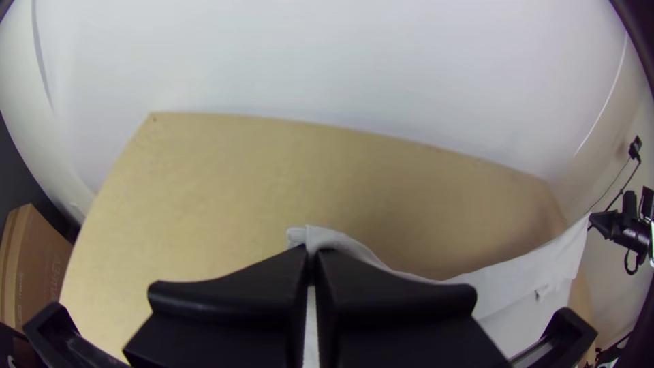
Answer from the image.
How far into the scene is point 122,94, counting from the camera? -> 33.2 centimetres
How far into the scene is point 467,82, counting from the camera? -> 36.4 centimetres
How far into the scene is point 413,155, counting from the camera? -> 42.3 centimetres
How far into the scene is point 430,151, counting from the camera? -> 44.6 centimetres
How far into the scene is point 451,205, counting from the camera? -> 35.5 centimetres
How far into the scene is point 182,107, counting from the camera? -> 38.5 centimetres
